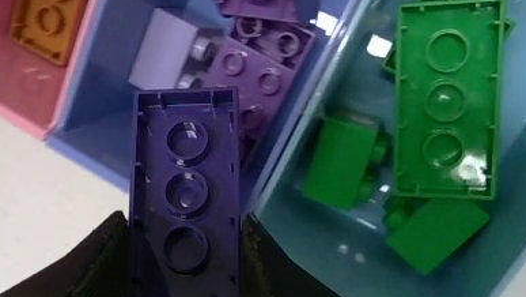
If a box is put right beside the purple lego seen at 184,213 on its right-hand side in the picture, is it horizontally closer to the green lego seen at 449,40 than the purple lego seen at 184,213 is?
yes
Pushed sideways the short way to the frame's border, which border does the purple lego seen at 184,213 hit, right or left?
left
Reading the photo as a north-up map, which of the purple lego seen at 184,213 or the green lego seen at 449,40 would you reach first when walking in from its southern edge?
the purple lego
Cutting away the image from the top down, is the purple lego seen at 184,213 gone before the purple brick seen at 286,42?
no
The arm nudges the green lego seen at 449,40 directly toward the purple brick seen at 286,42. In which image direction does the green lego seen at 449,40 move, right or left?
left
